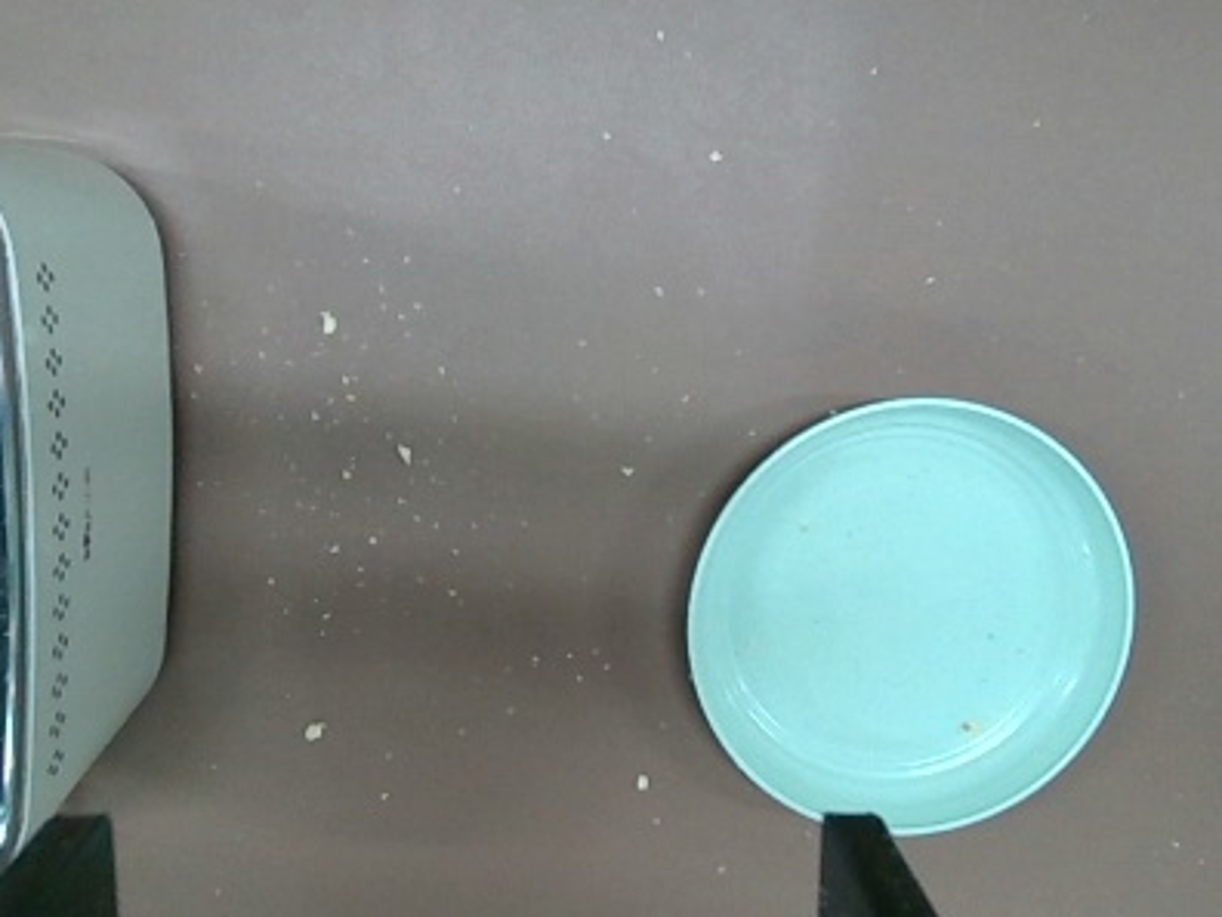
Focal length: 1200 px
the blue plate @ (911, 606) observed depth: 542 mm
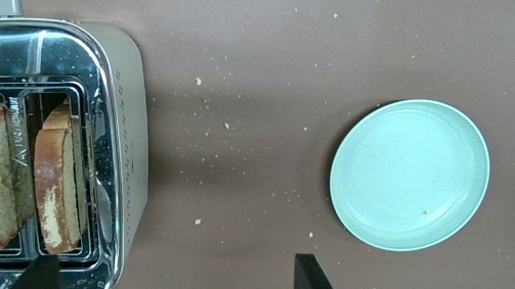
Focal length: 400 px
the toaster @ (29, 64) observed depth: 299 mm
